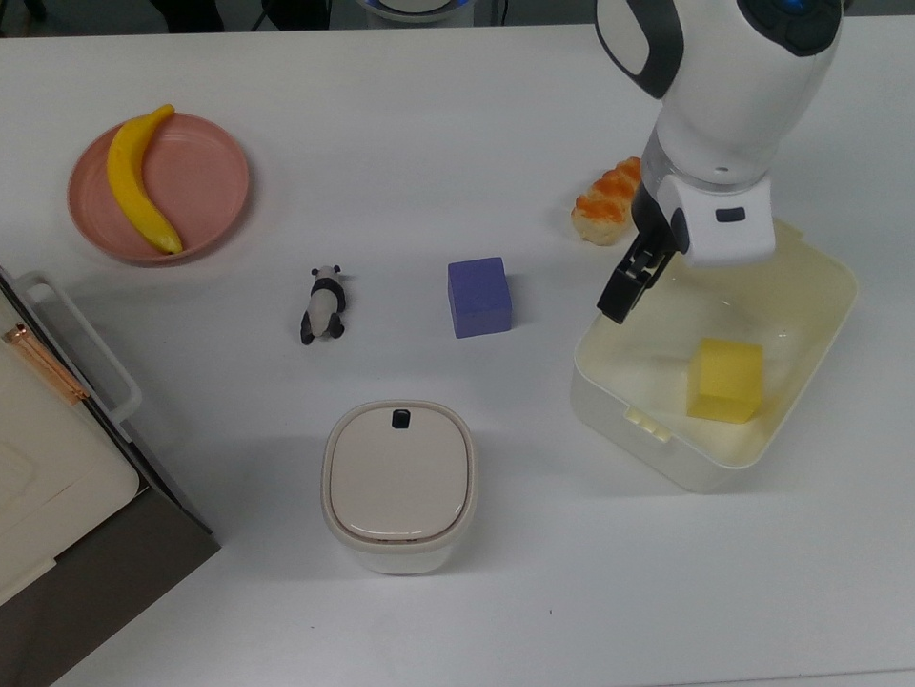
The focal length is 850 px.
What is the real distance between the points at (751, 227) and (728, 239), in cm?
2.0
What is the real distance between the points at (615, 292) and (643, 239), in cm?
5.1
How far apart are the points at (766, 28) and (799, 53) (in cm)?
2.5
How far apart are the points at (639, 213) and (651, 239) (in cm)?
2.3
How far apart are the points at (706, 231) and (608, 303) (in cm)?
15.0
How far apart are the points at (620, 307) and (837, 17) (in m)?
0.30
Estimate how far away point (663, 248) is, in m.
0.69
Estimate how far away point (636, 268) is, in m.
0.70
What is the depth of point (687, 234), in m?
0.60
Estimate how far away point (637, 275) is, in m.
0.69
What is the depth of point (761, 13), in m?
0.49
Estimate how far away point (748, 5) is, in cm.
49.2
